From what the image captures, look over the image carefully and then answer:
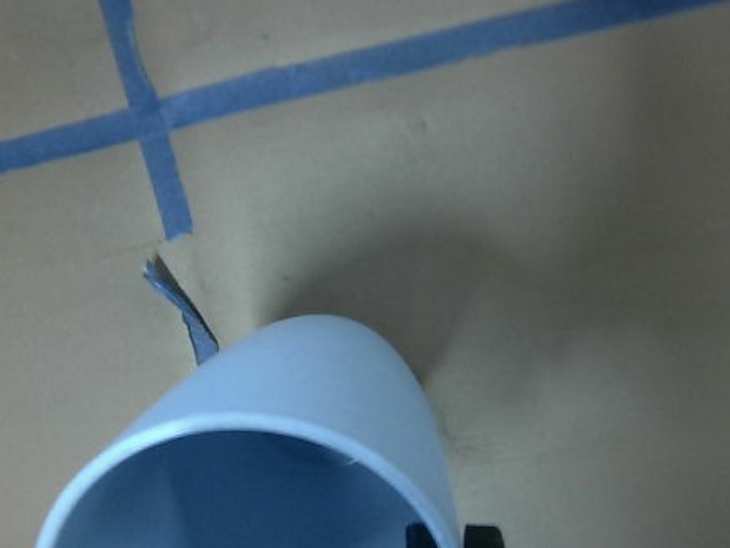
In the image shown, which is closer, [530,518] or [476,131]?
[476,131]

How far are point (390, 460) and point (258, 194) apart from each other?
134 mm

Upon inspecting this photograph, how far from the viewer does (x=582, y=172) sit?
0.237 m

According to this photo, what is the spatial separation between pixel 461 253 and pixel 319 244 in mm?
46

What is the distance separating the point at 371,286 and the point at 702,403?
113 mm

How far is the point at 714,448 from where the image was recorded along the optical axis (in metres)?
0.246

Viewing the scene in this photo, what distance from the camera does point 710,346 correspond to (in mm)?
240

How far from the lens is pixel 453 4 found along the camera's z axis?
23.4cm

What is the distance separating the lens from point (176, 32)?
0.817 ft

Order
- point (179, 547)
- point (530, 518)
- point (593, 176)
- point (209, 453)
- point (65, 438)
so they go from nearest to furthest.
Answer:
point (179, 547) → point (209, 453) → point (593, 176) → point (530, 518) → point (65, 438)

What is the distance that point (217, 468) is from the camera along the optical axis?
0.216m

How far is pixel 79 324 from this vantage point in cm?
27.3

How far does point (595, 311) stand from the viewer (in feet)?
0.800

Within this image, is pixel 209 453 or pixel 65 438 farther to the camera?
pixel 65 438

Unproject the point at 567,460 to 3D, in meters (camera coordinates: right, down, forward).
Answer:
(0.068, 0.062, 0.255)

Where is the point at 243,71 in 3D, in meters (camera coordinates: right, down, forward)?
(-0.038, -0.064, 0.248)

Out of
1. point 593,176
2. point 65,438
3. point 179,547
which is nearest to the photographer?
point 179,547

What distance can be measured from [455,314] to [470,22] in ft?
0.299

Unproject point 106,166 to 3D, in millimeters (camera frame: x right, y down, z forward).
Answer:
(-85, -36, 260)

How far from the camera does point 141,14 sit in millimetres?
250

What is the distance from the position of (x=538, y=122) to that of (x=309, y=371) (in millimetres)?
115

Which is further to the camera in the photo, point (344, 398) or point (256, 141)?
point (256, 141)

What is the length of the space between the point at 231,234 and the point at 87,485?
129mm
